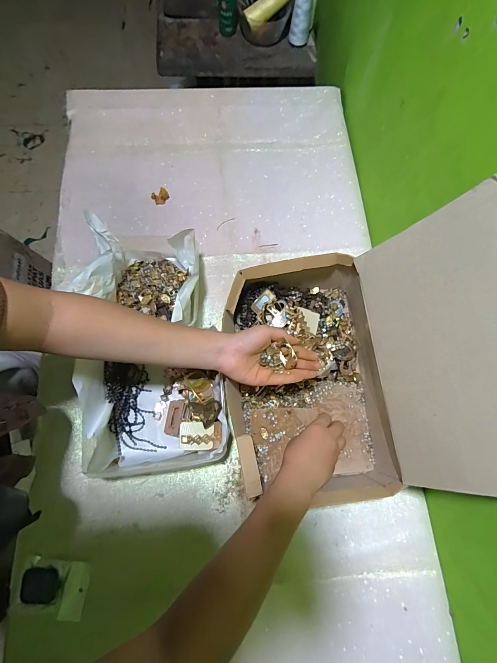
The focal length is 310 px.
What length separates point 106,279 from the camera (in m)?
0.489

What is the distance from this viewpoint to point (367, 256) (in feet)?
1.501

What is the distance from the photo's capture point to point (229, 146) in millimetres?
677

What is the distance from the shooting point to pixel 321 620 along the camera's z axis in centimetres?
43.4

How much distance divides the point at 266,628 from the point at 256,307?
0.452m

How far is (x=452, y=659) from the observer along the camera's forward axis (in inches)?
16.50

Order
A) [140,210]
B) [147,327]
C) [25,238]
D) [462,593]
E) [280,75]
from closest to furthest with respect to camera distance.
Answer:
[147,327], [462,593], [140,210], [280,75], [25,238]

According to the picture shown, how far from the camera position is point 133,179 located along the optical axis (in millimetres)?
643

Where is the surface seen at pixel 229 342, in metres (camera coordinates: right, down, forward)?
(-0.024, 0.014, 0.405)

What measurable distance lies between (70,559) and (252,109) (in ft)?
2.904

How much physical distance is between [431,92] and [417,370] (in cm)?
37.5

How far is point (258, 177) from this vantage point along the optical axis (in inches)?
25.90

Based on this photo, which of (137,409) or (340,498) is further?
(137,409)

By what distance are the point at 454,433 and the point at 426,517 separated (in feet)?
0.712

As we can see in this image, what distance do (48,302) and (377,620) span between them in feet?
1.917

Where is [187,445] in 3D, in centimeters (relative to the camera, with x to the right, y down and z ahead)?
(-8.7, 16.4, 44.9)

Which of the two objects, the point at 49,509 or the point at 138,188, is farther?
the point at 138,188

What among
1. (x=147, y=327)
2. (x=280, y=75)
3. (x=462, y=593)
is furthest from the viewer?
(x=280, y=75)

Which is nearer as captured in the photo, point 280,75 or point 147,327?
point 147,327

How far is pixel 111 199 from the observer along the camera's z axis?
0.631m

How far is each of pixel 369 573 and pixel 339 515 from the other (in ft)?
0.274

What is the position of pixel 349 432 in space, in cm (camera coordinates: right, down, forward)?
(16.3, 16.3, 50.6)

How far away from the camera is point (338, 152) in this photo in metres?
0.668
